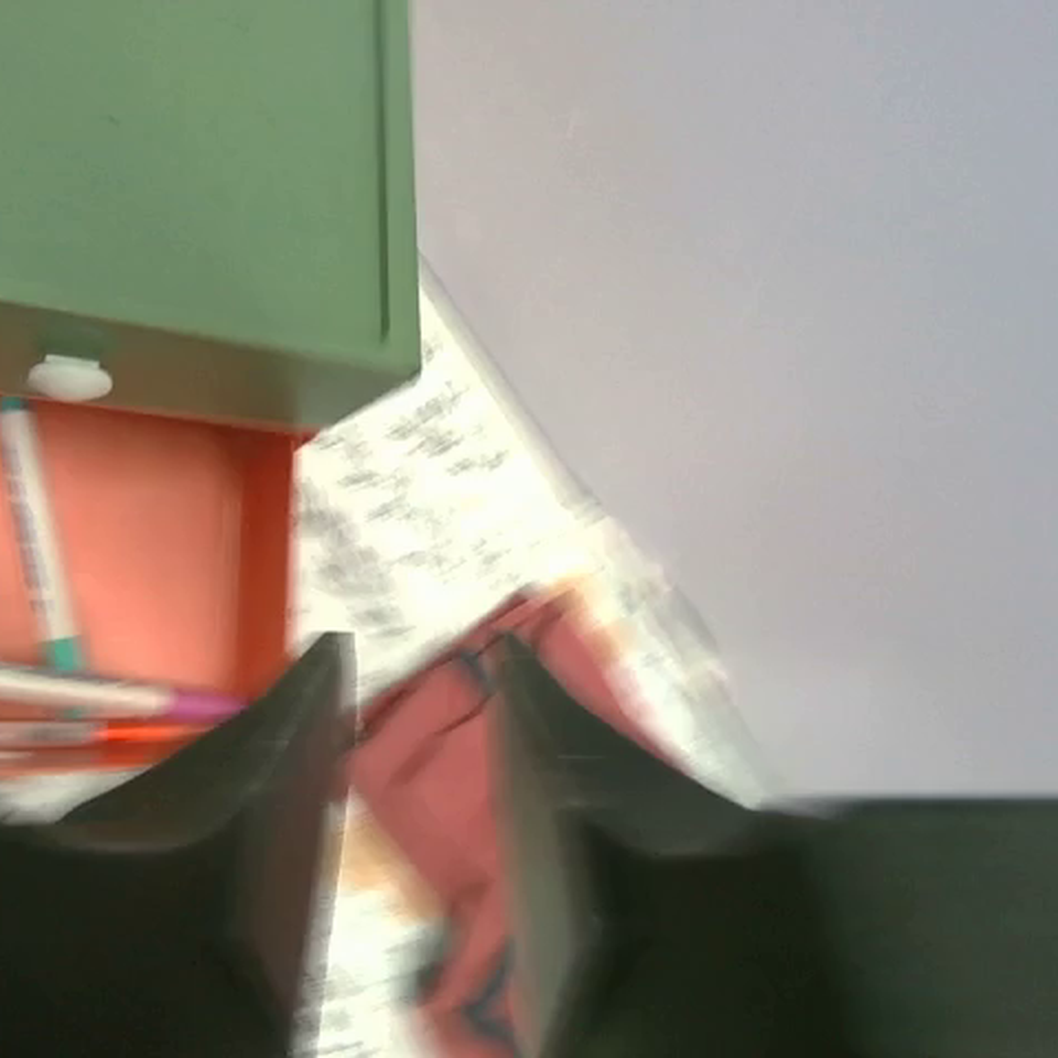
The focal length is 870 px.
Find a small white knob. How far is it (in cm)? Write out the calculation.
Location: (76, 380)
Edge pixels: (30, 373), (110, 385)
Size in the image = √((110 - 30)² + (385 - 373)²) = 81 px
Real size ≈ 2.1 cm
Depth = focal length · real size / size in the image = 870 · 2.1 / 81 = 22.6 cm
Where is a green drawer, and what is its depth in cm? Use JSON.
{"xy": [157, 188], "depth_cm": 22.0}
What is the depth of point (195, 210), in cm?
22.4
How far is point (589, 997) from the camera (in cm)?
6.2
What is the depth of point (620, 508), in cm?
58.0
